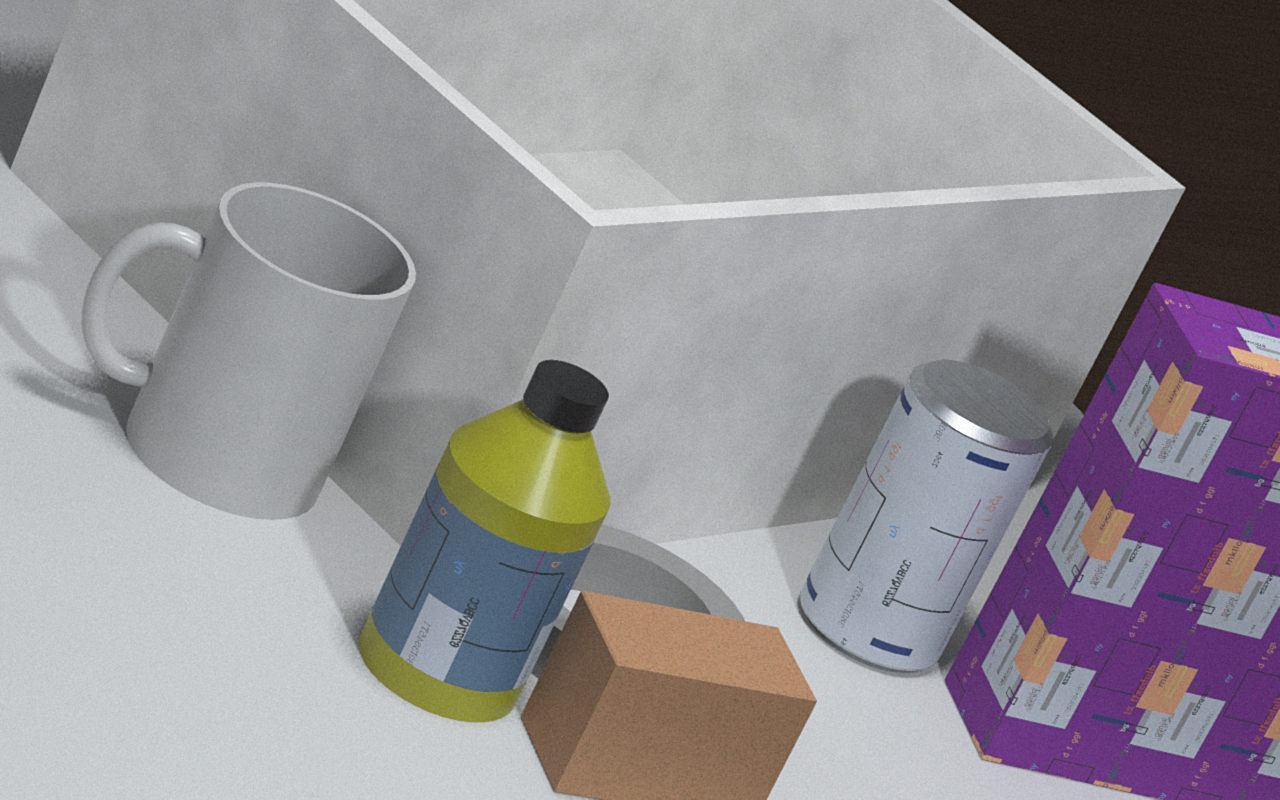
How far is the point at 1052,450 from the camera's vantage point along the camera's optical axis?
7.387 feet

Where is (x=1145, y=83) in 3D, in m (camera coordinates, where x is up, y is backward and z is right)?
(0.321, -4.768, 0.513)

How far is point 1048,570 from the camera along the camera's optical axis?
1.943 metres

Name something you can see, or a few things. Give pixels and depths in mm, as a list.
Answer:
- bottle (493,551): 1779 mm
- mug (257,346): 1846 mm

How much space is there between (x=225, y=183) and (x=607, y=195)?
1.169ft

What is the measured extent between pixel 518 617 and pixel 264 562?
0.121 metres

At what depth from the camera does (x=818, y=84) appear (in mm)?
2253

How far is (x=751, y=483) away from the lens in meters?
2.028

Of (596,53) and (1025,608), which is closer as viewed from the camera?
(1025,608)

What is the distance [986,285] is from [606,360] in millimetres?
238

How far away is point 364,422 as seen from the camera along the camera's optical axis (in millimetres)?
1922

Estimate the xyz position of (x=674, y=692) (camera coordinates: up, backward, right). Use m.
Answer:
(-0.111, -1.787, 0.013)

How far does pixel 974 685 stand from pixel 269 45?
0.399m

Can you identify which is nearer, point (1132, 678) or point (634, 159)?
point (1132, 678)

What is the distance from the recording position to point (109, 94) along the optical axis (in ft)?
6.597

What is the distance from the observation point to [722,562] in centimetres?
201.5

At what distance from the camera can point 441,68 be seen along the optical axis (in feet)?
7.226

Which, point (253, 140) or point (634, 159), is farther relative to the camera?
point (634, 159)
